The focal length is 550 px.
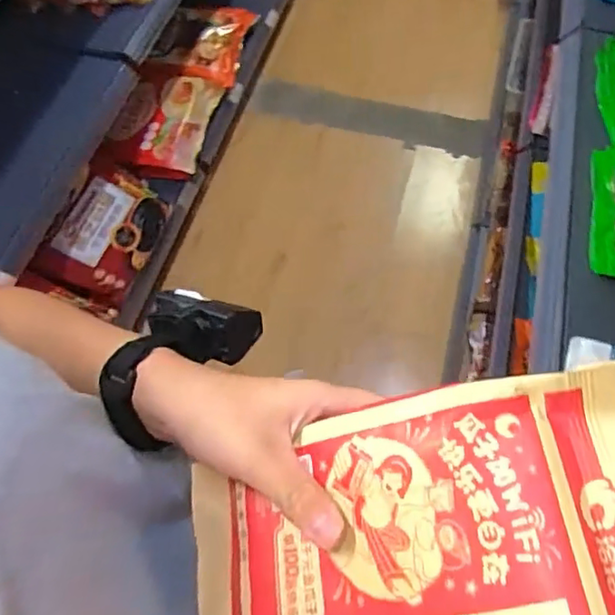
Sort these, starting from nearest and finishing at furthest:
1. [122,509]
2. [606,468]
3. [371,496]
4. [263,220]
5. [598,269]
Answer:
[606,468], [371,496], [122,509], [598,269], [263,220]

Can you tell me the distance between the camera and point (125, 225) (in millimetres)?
1371

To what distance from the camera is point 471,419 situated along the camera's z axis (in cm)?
24.8

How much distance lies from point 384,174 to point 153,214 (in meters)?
0.662

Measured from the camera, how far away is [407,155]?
64.41 inches

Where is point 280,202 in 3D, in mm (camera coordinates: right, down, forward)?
(-69, -330, 1657)

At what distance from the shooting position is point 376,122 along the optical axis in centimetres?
177.0

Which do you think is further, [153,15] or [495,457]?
[153,15]

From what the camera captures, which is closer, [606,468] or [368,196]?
[606,468]

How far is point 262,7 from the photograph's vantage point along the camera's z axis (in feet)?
5.967

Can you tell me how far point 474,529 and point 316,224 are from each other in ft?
4.705

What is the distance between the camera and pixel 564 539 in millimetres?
223

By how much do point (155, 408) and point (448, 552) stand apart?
16.1 cm

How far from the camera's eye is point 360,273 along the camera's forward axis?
155.6 centimetres

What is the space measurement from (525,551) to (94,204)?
1285 millimetres

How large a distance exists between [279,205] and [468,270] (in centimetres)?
60.0

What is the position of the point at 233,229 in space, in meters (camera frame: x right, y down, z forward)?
(-0.200, -0.244, 1.642)

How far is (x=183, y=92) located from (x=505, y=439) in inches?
58.06

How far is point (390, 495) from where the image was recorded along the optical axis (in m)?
0.259

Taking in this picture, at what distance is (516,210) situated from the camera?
3.681ft

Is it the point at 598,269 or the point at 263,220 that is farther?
the point at 263,220

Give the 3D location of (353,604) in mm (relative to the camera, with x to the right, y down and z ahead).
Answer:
(24, 122, 264)

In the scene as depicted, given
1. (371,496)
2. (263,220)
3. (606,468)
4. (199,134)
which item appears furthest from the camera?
(263,220)
